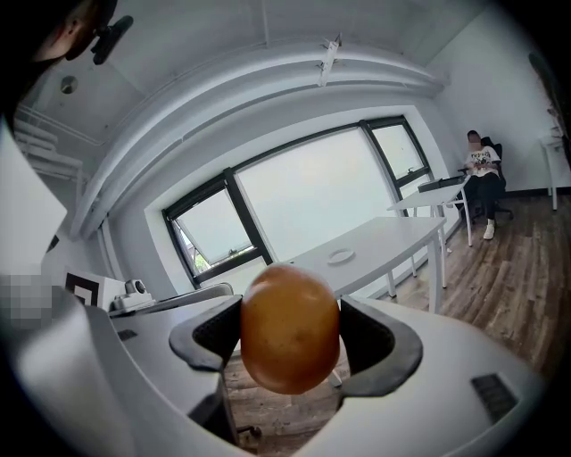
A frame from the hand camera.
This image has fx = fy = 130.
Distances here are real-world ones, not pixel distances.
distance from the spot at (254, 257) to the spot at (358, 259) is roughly 0.97 m
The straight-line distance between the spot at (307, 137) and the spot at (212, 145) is 0.92 m.
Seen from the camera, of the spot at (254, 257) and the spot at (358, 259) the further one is the spot at (254, 257).
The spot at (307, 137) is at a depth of 1.25 m.
